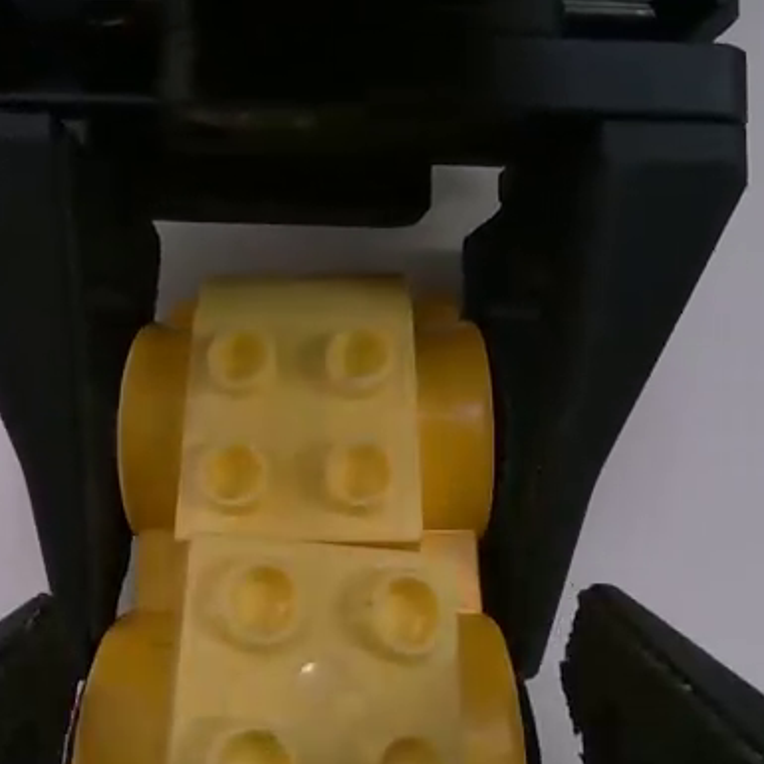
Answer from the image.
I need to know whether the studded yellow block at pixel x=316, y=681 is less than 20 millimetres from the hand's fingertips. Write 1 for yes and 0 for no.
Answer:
1
